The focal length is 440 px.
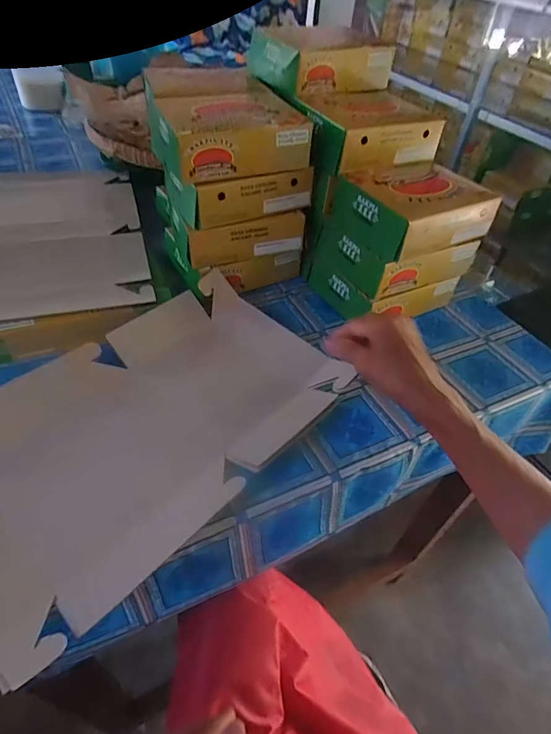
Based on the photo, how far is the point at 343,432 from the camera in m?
0.454

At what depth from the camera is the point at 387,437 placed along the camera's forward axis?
0.454 meters

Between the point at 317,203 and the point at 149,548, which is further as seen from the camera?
the point at 317,203

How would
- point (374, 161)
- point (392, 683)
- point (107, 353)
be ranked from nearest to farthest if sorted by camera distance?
1. point (107, 353)
2. point (374, 161)
3. point (392, 683)

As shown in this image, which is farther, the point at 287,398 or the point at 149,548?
the point at 287,398

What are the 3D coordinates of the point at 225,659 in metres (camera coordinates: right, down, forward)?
(-0.047, 0.271, 0.404)

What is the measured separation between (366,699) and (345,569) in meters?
0.570

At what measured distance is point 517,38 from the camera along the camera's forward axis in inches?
43.77

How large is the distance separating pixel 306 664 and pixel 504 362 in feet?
1.373

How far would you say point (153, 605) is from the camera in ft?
1.272

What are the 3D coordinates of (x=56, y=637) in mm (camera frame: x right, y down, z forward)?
(-149, 184, 296)

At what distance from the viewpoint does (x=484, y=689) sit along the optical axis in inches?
35.91

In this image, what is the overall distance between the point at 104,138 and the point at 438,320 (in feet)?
2.061

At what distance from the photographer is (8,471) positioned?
0.410 m

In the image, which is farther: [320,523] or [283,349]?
[283,349]

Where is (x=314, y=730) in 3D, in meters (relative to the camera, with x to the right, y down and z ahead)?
(0.037, 0.344, 0.412)

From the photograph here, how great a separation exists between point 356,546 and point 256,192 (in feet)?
2.802

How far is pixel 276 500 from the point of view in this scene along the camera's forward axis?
400mm

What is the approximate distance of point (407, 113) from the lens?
21.91 inches

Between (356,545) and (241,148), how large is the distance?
906 mm

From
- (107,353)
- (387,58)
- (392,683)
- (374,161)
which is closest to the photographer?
(107,353)

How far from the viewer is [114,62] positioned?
115.7 centimetres

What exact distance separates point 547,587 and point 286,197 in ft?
1.560
